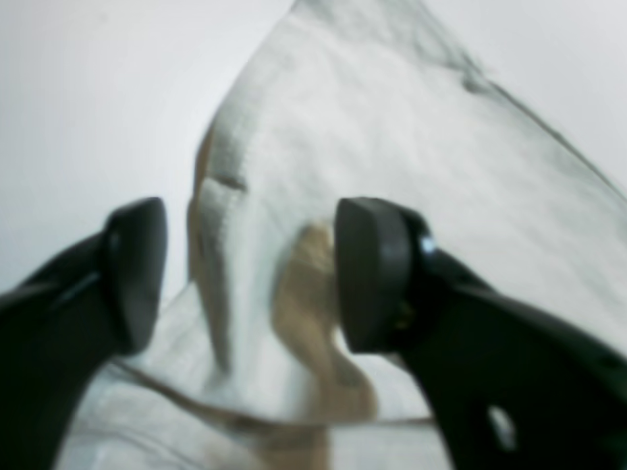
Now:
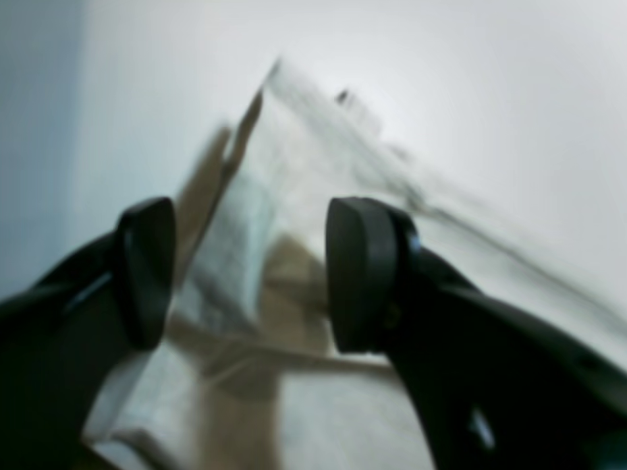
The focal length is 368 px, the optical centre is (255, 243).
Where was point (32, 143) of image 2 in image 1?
out of view
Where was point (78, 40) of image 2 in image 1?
out of view
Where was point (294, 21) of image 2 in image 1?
[25, 145]
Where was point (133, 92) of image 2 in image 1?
out of view
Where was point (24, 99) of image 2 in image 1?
out of view
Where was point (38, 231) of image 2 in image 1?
out of view
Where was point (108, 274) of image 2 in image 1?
on the gripper
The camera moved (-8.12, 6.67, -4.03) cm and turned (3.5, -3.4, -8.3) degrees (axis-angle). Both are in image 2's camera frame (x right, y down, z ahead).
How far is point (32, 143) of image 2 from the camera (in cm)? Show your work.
Same point in image 1: out of view, so can't triangulate
Depth ≈ 13.8 cm
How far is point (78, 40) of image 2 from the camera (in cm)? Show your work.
Same point in image 1: out of view, so can't triangulate
Depth ≈ 14.8 cm
